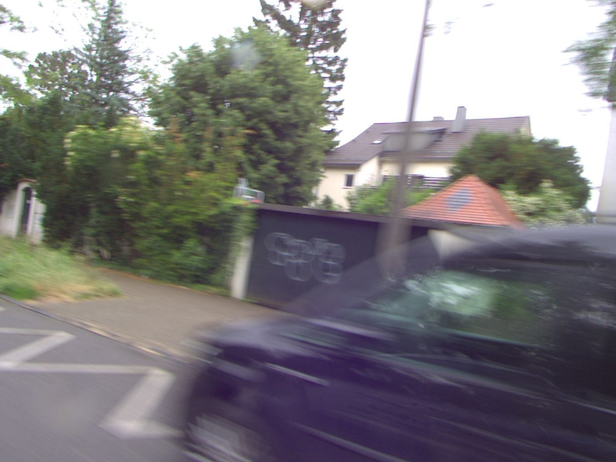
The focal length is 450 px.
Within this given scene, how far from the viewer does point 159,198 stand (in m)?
12.9

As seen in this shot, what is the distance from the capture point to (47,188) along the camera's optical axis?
16.1m

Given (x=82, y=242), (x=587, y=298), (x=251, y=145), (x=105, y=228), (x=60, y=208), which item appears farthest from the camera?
(x=251, y=145)

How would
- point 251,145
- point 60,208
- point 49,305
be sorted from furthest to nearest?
point 251,145 > point 60,208 > point 49,305

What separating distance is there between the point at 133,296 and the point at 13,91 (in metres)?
11.2

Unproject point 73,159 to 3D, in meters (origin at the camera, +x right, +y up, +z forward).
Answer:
(-7.30, 2.12, 14.53)

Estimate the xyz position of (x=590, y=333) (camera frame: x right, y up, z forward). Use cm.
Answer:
(108, -37, 162)

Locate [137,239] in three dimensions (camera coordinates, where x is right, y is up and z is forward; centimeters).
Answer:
(-514, -25, 1386)

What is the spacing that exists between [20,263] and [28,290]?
104 cm

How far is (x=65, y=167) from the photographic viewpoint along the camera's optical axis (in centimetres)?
1510

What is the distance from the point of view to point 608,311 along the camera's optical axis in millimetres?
1618

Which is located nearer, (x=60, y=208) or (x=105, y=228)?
(x=105, y=228)

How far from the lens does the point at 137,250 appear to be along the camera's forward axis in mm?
14756

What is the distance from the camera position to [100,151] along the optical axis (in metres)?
14.5

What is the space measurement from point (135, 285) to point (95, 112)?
16.6 meters

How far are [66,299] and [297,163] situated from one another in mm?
14258

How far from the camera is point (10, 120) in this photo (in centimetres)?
1897

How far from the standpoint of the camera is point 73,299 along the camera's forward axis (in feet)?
27.9

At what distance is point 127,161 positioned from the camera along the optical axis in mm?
12937

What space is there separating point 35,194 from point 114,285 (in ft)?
37.7

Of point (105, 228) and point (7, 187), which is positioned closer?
point (105, 228)

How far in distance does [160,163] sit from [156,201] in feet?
3.62

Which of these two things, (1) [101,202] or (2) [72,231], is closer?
(1) [101,202]
